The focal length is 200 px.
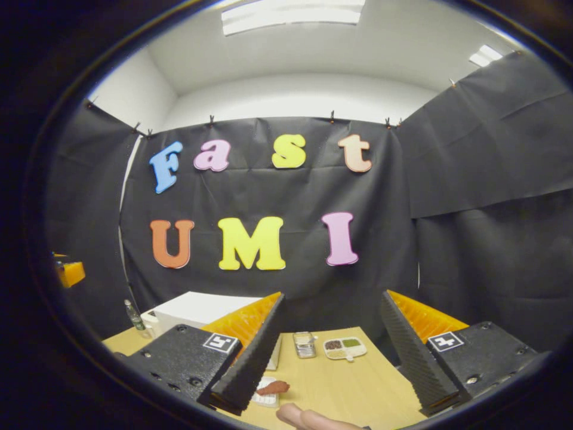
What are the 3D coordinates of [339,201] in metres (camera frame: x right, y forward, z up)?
(0.268, 0.943, 0.079)

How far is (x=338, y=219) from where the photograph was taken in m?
0.918

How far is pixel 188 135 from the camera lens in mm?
1033

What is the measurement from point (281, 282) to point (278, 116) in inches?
44.19

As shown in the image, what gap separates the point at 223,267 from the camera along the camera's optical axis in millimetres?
940

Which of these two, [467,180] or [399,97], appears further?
[399,97]

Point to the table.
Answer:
(348, 388)

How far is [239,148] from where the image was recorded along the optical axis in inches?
40.76

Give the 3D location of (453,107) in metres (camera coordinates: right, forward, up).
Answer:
(0.735, 0.488, 0.600)

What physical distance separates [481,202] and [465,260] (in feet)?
0.927

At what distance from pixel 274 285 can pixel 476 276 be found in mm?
935

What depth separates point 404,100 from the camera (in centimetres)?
127.7

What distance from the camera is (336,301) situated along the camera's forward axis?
85.5 centimetres

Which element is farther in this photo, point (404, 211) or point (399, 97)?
point (399, 97)

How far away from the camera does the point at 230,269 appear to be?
3.075 ft

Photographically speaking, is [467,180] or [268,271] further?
[268,271]

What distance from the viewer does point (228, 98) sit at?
51.83 inches

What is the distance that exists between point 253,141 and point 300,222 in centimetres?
59.6
